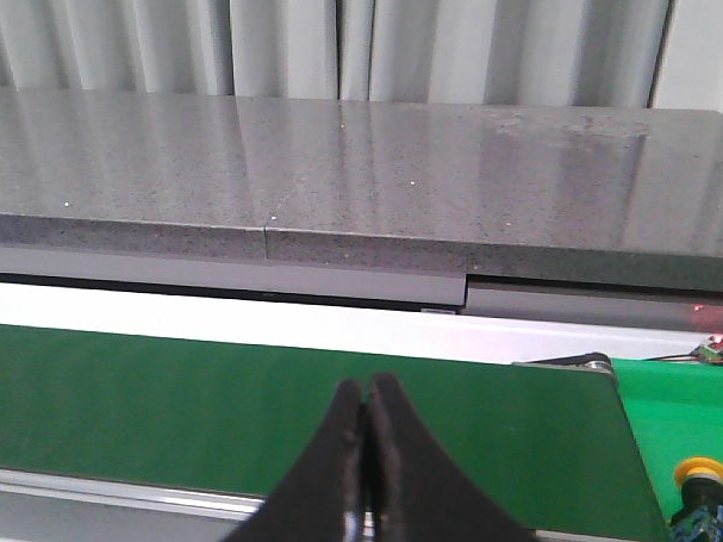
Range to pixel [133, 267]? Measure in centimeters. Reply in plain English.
Pixel [133, 267] sits 69 cm from the camera.
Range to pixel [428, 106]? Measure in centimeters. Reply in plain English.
Pixel [428, 106] sits 113 cm from the camera.
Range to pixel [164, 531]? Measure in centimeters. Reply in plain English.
Pixel [164, 531] sits 42 cm from the camera.
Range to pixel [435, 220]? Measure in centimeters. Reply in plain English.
Pixel [435, 220] sits 65 cm from the camera.
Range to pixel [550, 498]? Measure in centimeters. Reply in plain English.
Pixel [550, 498] sits 36 cm from the camera.
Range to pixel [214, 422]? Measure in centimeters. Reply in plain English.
Pixel [214, 422] sits 42 cm from the camera.
